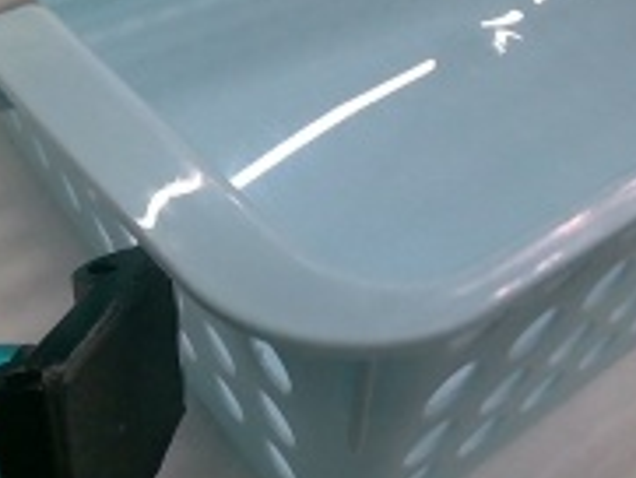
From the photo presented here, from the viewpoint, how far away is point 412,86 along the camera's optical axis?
233 mm

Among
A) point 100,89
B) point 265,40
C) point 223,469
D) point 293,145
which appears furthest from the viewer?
point 265,40

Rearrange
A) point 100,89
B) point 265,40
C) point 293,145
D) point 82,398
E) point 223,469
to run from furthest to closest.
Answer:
point 265,40
point 293,145
point 223,469
point 100,89
point 82,398

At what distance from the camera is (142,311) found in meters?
0.09

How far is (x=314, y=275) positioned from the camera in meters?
0.08

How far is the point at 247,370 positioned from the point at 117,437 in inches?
0.88

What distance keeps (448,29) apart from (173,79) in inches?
3.57

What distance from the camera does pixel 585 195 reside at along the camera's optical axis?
20.6 centimetres

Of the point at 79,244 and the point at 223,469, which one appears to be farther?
the point at 79,244

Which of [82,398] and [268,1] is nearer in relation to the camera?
[82,398]

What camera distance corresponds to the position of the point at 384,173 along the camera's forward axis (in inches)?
8.15

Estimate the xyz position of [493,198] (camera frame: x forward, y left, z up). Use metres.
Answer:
(0.203, -0.047, 0.011)

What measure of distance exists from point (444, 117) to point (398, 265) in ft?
0.20

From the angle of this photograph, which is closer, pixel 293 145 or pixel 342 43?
pixel 293 145

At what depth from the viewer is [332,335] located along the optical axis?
0.07m

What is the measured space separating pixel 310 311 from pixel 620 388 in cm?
11.6

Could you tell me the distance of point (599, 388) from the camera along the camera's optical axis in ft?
0.54

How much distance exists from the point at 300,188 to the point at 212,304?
0.422 ft

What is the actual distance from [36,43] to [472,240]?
0.12 m

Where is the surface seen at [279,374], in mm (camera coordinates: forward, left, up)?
(89, 4, -16)

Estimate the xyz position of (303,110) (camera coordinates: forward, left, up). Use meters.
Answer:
(0.223, 0.004, 0.037)

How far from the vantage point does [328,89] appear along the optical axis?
229 mm

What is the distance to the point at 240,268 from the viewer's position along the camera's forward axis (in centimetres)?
7.7
